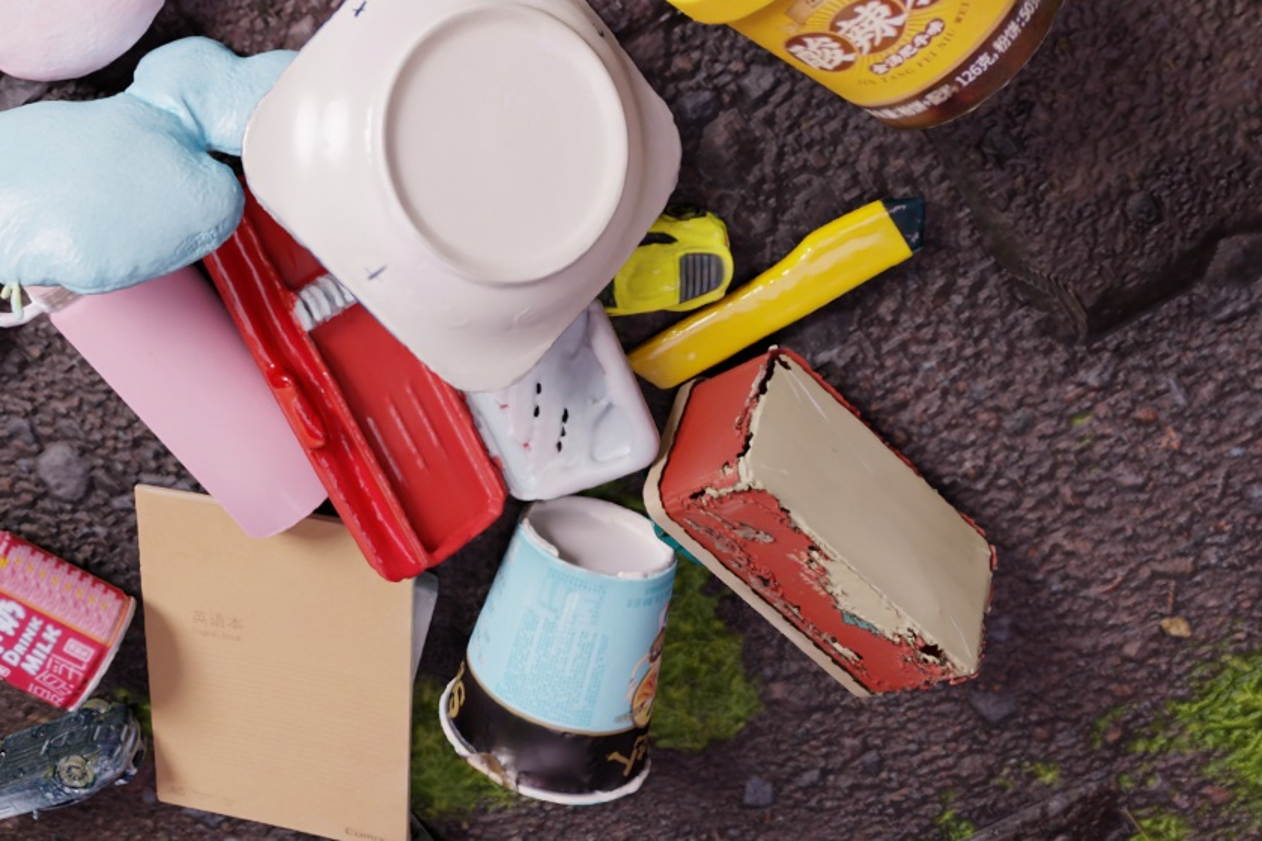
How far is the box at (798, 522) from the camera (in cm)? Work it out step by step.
Edge pixels: (679, 393), (978, 669)
Real size across the line of sight ≈ 18.8 cm
Size in pixels = sqrt((978 - 679)^2 + (669 - 393)^2) = 407 px
Focal length ≈ 1380 px
Depth = focal length * real size / size in pixels = 1380 * 18.8 / 407 = 63.7 cm
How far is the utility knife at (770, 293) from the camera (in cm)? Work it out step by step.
Edge pixels: (634, 372), (924, 208)
Real size across the line of sight ≈ 15.4 cm
Size in pixels = sqrt((924 - 634)^2 + (372 - 208)^2) = 333 px
Depth = focal length * real size / size in pixels = 1380 * 15.4 / 333 = 63.8 cm
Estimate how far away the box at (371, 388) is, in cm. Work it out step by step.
Edge pixels: (247, 192), (448, 555)
Real size across the line of sight ≈ 18.6 cm
Size in pixels = sqrt((448 - 247)^2 + (555 - 192)^2) = 415 px
Depth = focal length * real size / size in pixels = 1380 * 18.6 / 415 = 61.9 cm
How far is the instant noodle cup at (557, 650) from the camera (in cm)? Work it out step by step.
Edge pixels: (561, 496), (561, 804)
Real size across the line of sight ≈ 15.3 cm
Size in pixels = 804 - 496 = 308 px
Depth = focal length * real size / size in pixels = 1380 * 15.3 / 308 = 68.6 cm
